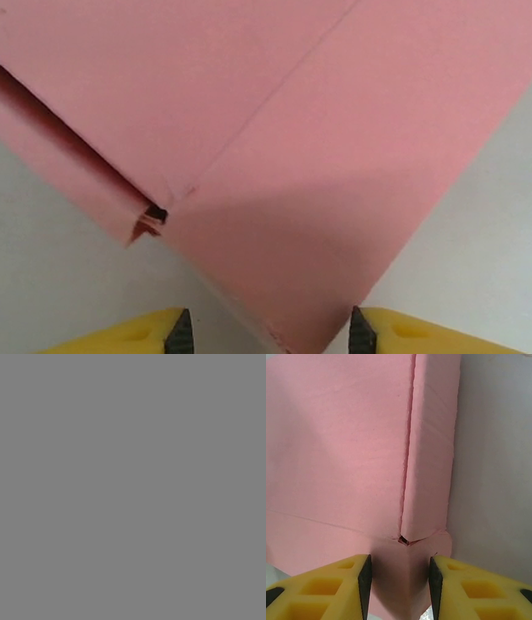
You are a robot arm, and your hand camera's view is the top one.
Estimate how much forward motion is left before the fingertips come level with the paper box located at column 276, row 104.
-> 0.012 m
